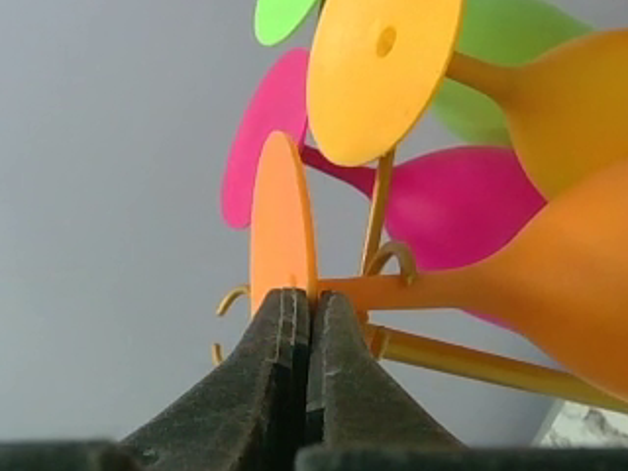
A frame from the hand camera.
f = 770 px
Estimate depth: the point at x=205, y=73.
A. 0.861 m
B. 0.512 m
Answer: B. 0.512 m
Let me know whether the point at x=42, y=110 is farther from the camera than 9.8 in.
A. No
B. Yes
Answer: B. Yes
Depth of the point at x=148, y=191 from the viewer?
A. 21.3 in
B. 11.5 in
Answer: A. 21.3 in
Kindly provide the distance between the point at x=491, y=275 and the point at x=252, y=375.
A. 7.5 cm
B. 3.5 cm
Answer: A. 7.5 cm
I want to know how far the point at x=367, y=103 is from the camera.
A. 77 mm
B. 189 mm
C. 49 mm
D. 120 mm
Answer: B. 189 mm
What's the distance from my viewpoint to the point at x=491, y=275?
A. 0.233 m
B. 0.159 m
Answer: B. 0.159 m
